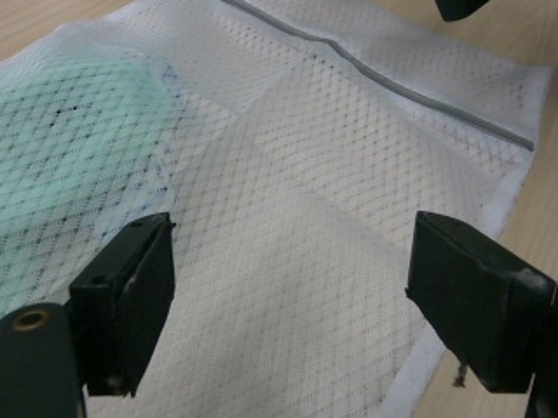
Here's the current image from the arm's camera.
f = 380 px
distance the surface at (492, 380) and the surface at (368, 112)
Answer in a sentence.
I get 19.8cm.
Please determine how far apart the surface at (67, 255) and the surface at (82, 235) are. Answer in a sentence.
That's roughly 1.1cm.
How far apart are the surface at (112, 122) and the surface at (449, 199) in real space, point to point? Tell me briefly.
Around 18.7cm, point to point.
